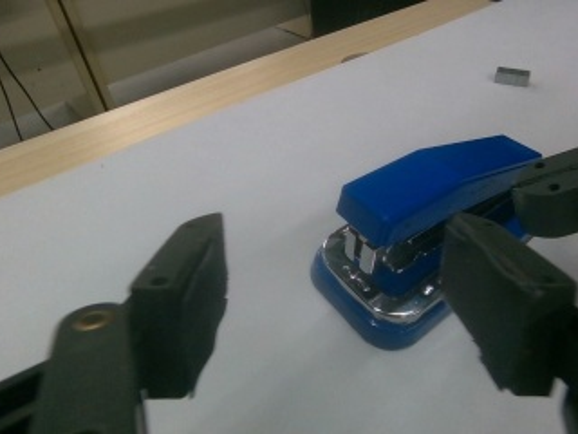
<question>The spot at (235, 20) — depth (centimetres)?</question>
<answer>143.1cm</answer>
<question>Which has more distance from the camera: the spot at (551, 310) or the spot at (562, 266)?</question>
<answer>The spot at (562, 266)</answer>
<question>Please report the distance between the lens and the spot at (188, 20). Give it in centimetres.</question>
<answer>133.1cm</answer>
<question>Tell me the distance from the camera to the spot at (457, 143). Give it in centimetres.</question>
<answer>16.5cm</answer>
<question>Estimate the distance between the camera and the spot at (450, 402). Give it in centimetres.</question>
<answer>13.9cm</answer>
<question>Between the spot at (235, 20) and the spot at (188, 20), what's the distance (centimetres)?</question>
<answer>18.4cm</answer>
